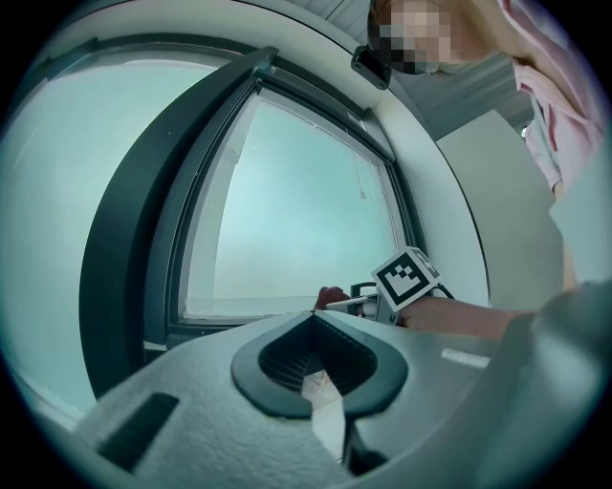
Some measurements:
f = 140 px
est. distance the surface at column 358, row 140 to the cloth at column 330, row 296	70.2 cm
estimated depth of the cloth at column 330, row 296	27.2 cm
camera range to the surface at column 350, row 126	52.8 cm
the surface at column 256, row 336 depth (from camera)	7.0 cm
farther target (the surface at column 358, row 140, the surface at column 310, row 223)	The surface at column 358, row 140
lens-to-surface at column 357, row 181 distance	58.5 cm
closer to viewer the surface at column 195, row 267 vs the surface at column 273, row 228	The surface at column 195, row 267
